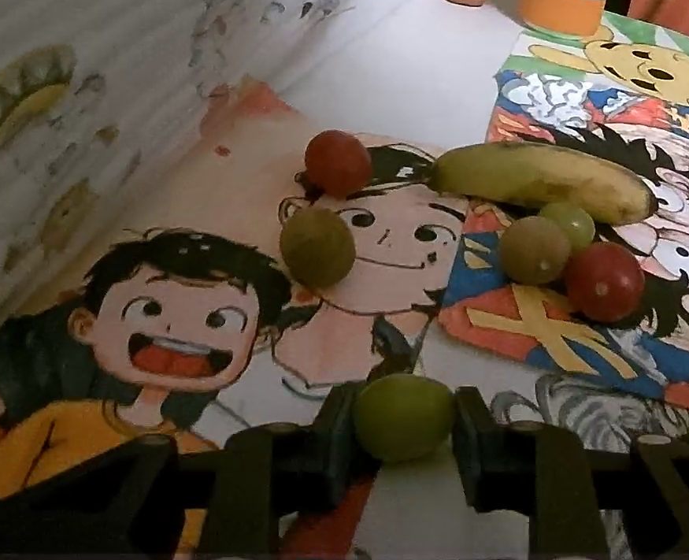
- How far off is the small green fruit at pixel (x=403, y=415) from whoever took this picture?
A: 37 mm B: 282 mm C: 143 mm D: 73 mm
- C
- How far does the camera sit from the point at (x=581, y=535)?
A: 130 mm B: 65 mm C: 33 mm
- B
- Work out whether the point at (x=283, y=30) or the point at (x=554, y=280) is the more distant one.
A: the point at (x=283, y=30) B: the point at (x=554, y=280)
- A
- Work out how far the point at (x=55, y=68) is from the camera's viewpoint.
A: 93 mm B: 143 mm
- B
- Next: the point at (x=420, y=532) or the point at (x=644, y=146), which is closer to the camera?
A: the point at (x=644, y=146) B: the point at (x=420, y=532)
- B
- How far away does the point at (x=483, y=381) sit from the point where this was shot?
A: 23 mm B: 92 mm C: 46 mm D: 184 mm
- D
